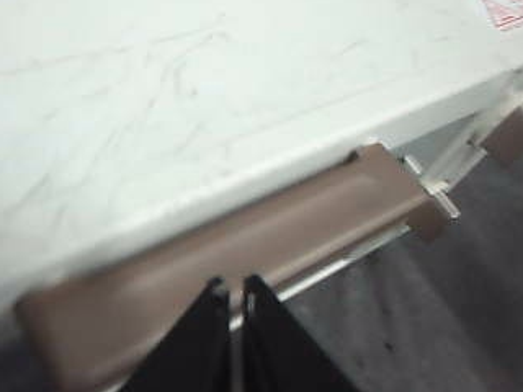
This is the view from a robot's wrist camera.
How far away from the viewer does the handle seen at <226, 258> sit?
around 207 mm

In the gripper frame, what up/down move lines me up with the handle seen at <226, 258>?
37 mm down

